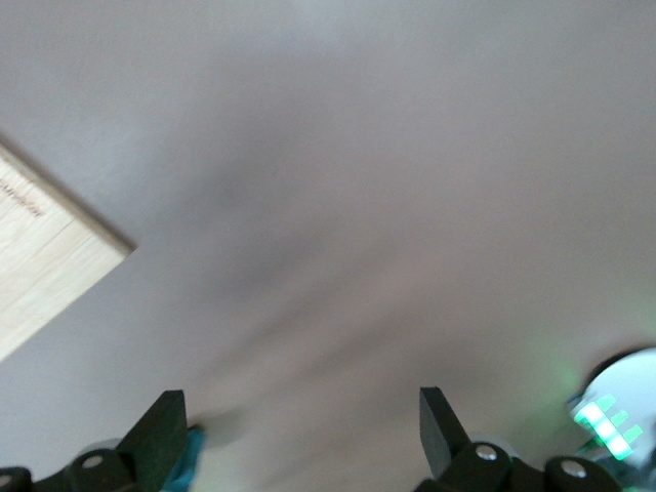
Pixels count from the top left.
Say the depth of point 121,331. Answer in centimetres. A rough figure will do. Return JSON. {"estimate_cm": 50}
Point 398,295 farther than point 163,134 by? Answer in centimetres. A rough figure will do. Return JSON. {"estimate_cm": 11}
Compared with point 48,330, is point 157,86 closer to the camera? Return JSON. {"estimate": true}
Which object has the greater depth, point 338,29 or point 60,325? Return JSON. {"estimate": "point 60,325"}
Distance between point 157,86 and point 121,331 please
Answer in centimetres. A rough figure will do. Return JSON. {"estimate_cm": 31}
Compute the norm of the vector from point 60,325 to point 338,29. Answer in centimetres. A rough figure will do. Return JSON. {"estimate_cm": 47}
